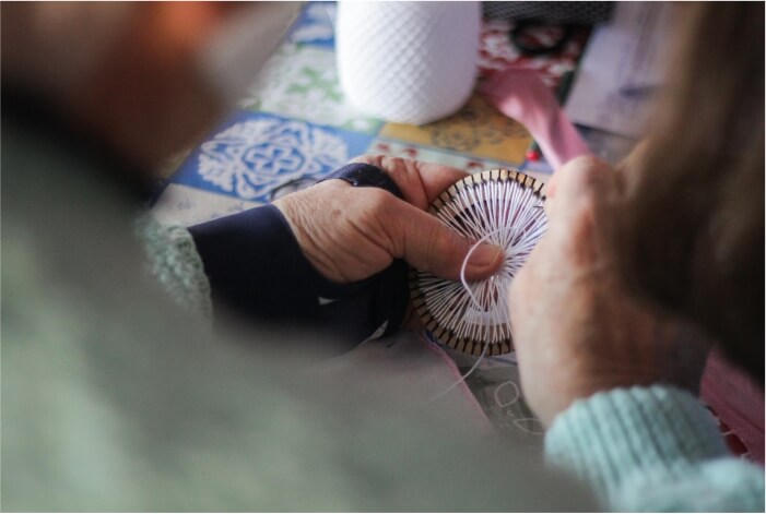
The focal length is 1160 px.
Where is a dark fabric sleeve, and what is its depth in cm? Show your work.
Position in the image: (292, 282)
Opposite edges: (189, 229), (401, 321)
Size in pixels = √((401 − 189)² + (321 − 229)²) = 231 px
Actual size ≈ 12.0 cm
Depth = focal length × actual size / size in pixels = 1160 × 12.0 / 231 = 60.3 cm
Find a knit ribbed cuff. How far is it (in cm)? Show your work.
Position in the image: (633, 435)
Opposite edges: (545, 444), (716, 427)
Size in pixels = √((716 − 545)² + (444 − 427)²) = 172 px
Actual size ≈ 7.0 cm
Depth = focal length × actual size / size in pixels = 1160 × 7.0 / 172 = 47.2 cm
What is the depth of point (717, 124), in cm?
41.8
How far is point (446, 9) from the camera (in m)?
0.817
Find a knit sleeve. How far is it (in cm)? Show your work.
Position in the image: (177, 265)
Opposite edges: (145, 215), (211, 319)
Size in pixels = √((211 − 145)² + (319 − 215)²) = 123 px
Actual size ≈ 5.6 cm
Depth = focal length × actual size / size in pixels = 1160 × 5.6 / 123 = 52.8 cm
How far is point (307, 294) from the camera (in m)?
0.609
